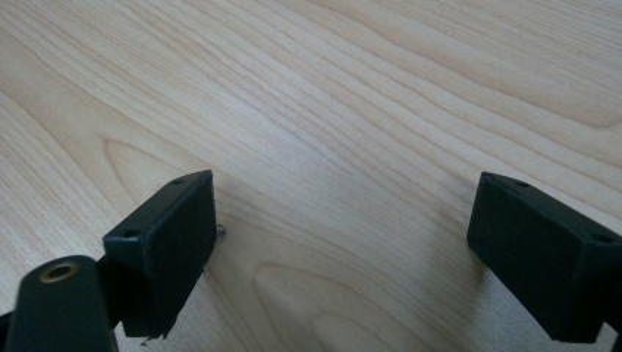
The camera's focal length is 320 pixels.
* **3D distance between the surface at (x=217, y=78) and the surface at (x=456, y=68):** 10.1 cm.
* **the surface at (x=38, y=167) depth value:** 11.4 cm.
* **farthest of the surface at (x=613, y=100) and the surface at (x=339, y=320):** The surface at (x=613, y=100).
* **more remote of the surface at (x=223, y=264) and the surface at (x=217, y=78):** The surface at (x=217, y=78).
* **range to the surface at (x=546, y=170):** 11.3 cm.
* **camera depth of the surface at (x=456, y=68):** 13.5 cm.
